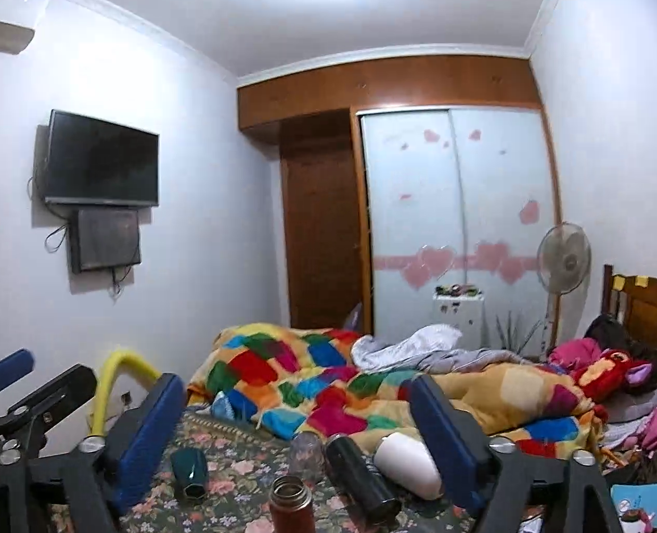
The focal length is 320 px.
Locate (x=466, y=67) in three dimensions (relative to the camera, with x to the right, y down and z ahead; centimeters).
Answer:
(112.2, -157.5, 200.5)

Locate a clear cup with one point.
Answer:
[307,453]

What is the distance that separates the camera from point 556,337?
191.0cm

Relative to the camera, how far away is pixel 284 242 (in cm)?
322.9

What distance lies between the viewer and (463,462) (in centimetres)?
8.5

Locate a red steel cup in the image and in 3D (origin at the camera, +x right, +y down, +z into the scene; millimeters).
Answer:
[292,510], at (-37, 301, 313)

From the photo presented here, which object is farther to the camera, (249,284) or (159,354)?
(249,284)

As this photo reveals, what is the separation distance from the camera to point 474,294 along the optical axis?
6.348ft

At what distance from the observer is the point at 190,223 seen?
6.475 feet

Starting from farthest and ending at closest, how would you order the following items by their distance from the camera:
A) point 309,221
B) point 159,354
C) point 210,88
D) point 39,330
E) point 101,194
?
point 309,221 > point 210,88 > point 159,354 > point 101,194 > point 39,330

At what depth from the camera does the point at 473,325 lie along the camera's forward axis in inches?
73.88

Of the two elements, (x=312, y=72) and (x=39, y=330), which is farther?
(x=312, y=72)

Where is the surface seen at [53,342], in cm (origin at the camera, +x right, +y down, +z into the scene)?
(-116.0, 29.8, 97.0)

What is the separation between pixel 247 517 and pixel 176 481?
0.176 meters

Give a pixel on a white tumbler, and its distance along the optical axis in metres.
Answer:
[408,463], 0.433 metres

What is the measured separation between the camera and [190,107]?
6.359 feet

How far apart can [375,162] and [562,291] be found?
5.216 feet

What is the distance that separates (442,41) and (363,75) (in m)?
0.727

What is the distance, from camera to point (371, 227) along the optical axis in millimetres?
2387

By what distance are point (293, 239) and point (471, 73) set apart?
2279 mm

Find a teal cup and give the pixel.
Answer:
(190, 474)

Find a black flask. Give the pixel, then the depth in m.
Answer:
(358, 476), 0.427 m
